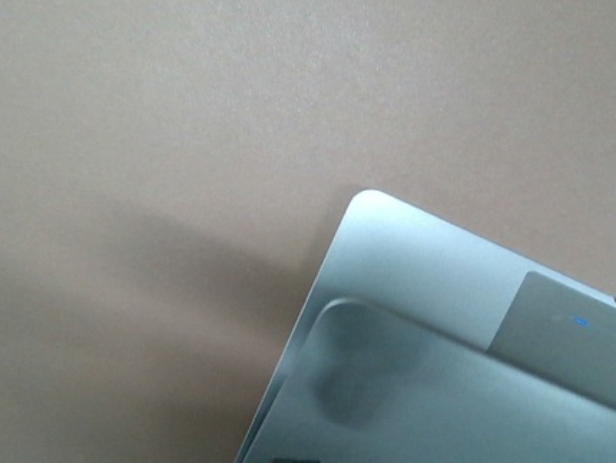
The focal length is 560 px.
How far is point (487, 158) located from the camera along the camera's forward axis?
0.243 m

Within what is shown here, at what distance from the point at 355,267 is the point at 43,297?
14.4 cm

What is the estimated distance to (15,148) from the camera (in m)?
0.251

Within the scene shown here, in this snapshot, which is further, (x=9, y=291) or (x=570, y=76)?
(x=9, y=291)

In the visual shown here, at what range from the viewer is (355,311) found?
0.804 ft

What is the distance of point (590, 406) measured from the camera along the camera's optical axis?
0.246 m

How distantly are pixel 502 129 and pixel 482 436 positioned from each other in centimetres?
14.0

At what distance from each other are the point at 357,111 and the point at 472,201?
0.064 meters

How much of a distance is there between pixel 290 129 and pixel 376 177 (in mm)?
42

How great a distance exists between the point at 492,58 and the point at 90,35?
0.169 meters

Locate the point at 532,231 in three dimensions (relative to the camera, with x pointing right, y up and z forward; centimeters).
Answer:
(10.0, 0.0, 24.5)

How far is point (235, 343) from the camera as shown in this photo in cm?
25.6

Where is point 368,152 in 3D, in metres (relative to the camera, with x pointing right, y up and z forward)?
(0.027, 0.034, 0.244)

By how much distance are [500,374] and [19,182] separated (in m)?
0.233

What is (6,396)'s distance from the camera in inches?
10.39

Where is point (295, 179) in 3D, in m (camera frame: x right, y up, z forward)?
(-0.005, 0.022, 0.247)

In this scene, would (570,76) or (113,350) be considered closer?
(570,76)

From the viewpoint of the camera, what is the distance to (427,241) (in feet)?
0.792

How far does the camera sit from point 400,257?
243 mm

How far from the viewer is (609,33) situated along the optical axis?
0.235 m
